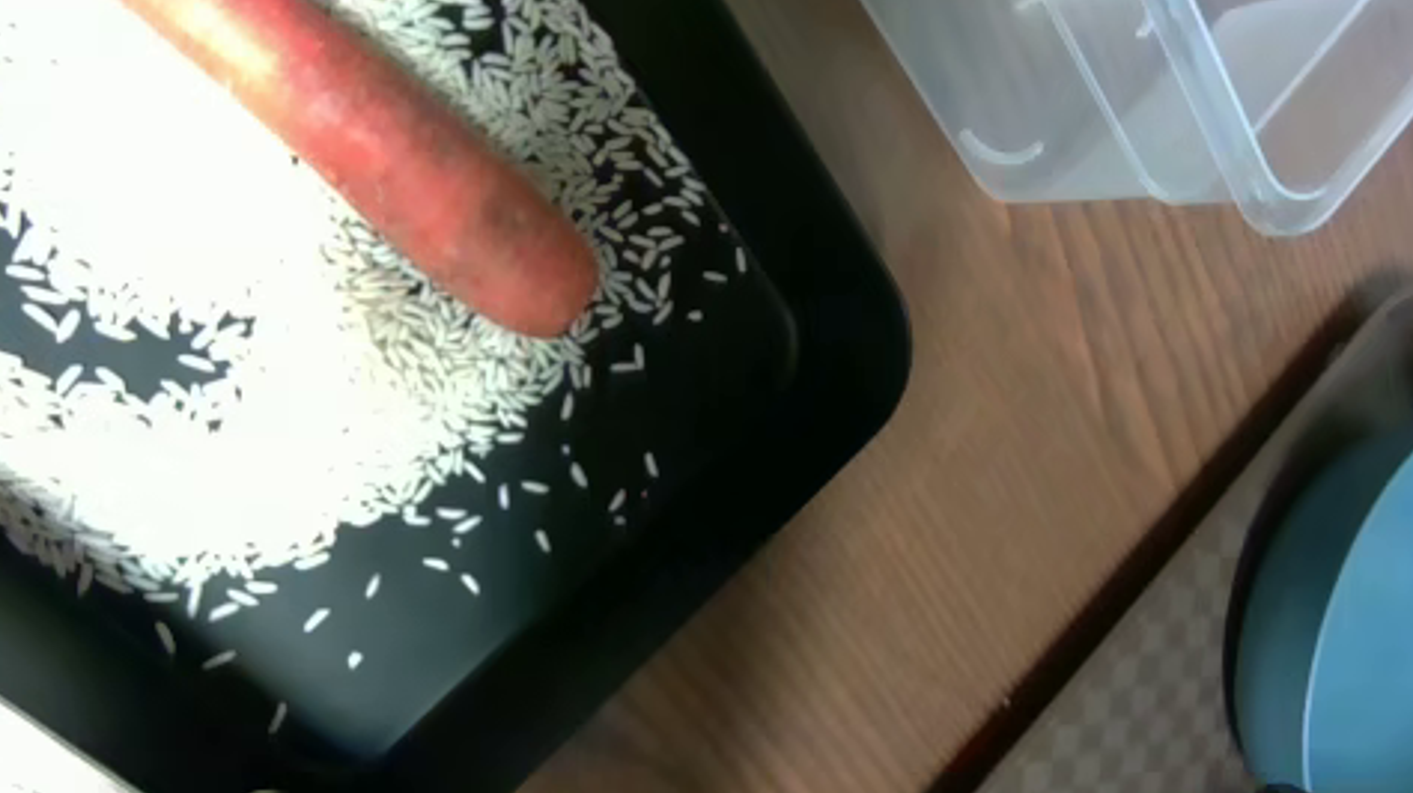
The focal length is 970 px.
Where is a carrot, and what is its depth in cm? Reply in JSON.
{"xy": [463, 216], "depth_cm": 19.2}
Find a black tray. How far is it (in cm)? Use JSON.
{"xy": [403, 761], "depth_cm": 23.0}
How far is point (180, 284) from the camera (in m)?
0.20
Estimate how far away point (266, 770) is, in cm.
21.8
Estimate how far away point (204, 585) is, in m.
0.21
